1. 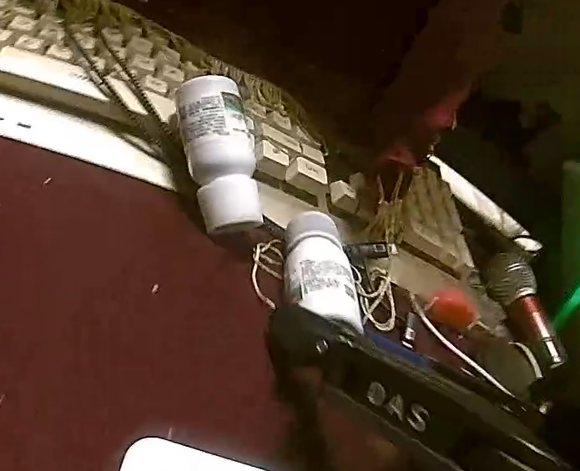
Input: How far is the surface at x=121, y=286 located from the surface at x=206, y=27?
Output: Approximately 202 millimeters.
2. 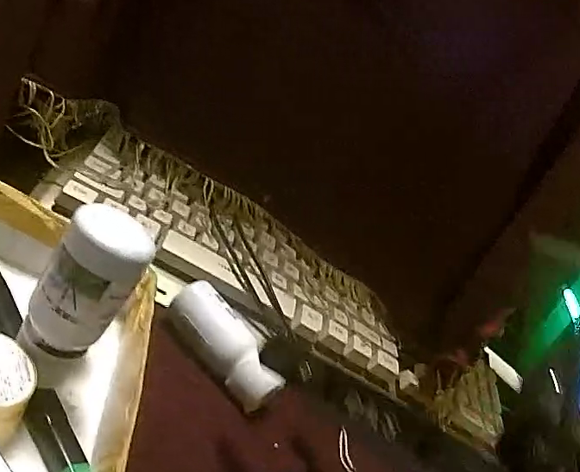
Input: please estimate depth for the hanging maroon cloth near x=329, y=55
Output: Approximately 380 millimeters.
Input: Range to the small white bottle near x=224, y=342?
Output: Approximately 314 millimeters.
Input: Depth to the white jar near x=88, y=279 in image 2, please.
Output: Approximately 195 millimeters.
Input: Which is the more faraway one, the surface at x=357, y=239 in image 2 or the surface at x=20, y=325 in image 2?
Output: The surface at x=357, y=239 in image 2.
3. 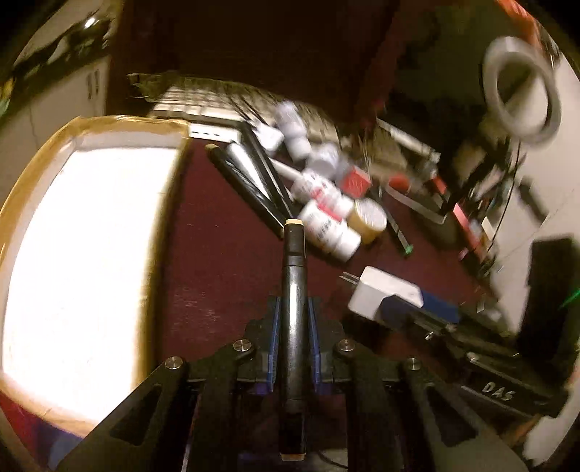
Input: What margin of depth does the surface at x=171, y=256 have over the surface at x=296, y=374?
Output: Approximately 79 millimeters.
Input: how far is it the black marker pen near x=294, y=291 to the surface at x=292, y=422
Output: Approximately 64 millimeters.
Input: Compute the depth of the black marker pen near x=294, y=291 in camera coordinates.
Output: Approximately 111 millimeters.
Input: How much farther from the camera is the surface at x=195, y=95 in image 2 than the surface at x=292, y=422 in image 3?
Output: 316 millimeters.
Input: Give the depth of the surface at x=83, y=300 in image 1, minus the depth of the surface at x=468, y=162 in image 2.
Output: -209 millimeters.
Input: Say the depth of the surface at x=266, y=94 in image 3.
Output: Approximately 336 millimeters.
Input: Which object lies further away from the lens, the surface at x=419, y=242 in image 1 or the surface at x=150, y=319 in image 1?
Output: The surface at x=419, y=242 in image 1.
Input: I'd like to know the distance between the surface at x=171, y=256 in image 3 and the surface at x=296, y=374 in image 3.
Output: Approximately 135 millimeters.
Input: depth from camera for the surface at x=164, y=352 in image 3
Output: Approximately 125 millimeters.
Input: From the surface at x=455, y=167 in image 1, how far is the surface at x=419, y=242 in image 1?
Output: Approximately 163 millimeters.
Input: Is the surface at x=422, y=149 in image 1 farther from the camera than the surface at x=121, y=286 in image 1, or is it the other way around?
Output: The surface at x=422, y=149 in image 1.
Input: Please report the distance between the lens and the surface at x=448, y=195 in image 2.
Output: Approximately 402 millimeters.
